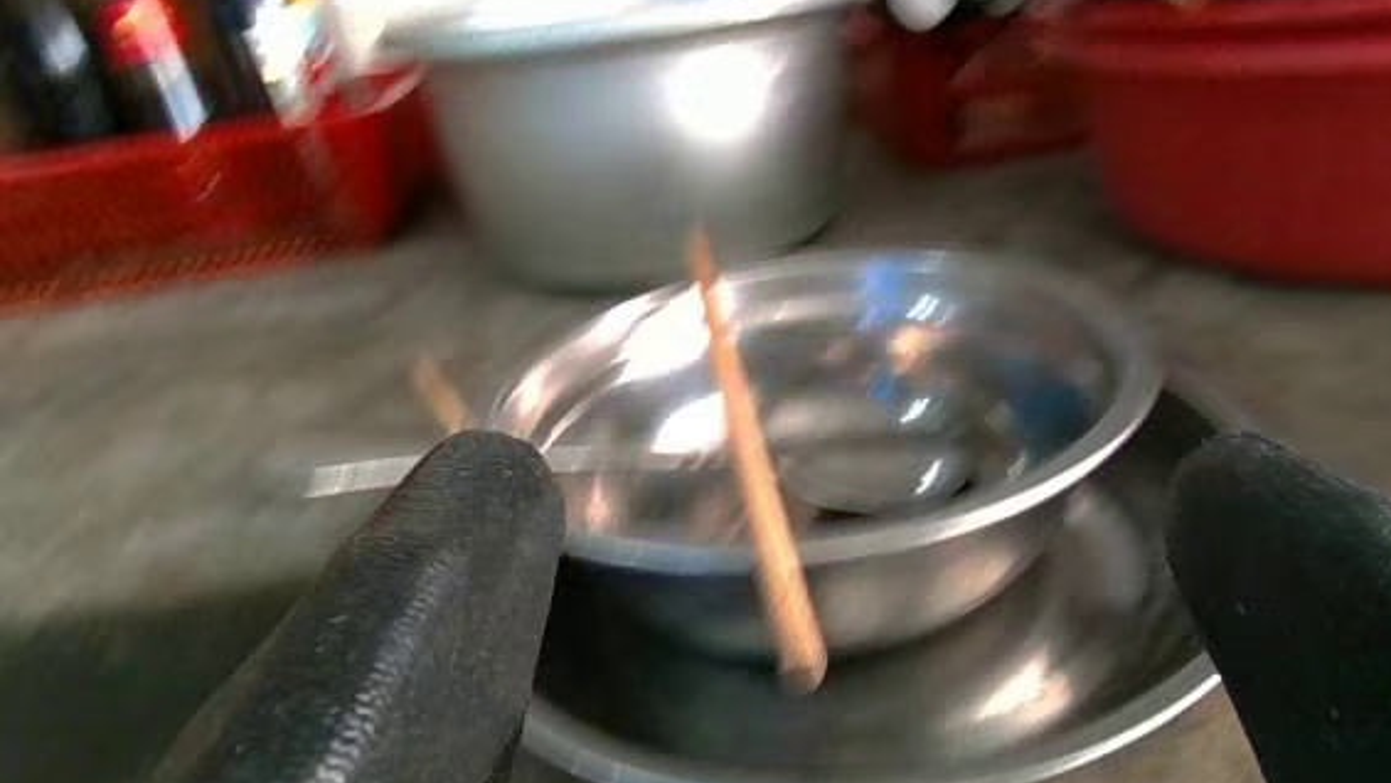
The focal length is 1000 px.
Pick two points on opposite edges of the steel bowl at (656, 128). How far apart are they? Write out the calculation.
Actual size ≈ 18.5 cm
Edge pixels: (446, 152), (840, 108)
Size in pixels = √((840 - 446)² + (152 - 108)²) = 396 px
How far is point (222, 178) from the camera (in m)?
0.562
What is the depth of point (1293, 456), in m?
0.087
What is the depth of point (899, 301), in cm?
27.7
